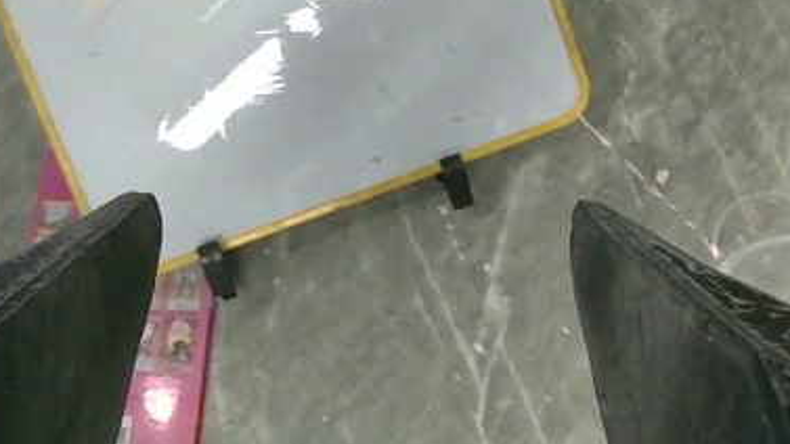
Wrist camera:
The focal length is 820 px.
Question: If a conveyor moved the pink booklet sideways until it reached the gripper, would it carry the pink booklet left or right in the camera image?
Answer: right

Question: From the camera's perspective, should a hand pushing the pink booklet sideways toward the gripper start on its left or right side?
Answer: left

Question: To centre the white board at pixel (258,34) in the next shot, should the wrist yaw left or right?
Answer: left

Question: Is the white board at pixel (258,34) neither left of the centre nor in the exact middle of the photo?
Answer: no

